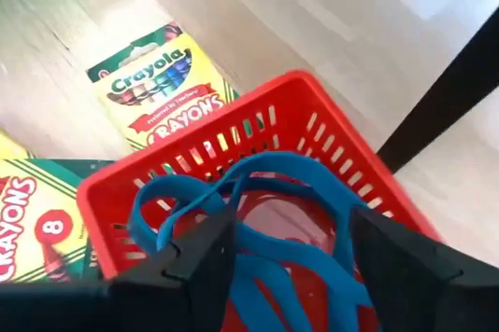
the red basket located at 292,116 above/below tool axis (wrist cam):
2.4 cm up
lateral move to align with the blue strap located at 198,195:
4.5 cm to the left
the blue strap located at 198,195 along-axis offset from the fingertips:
3.9 cm
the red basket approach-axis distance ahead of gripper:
6.4 cm
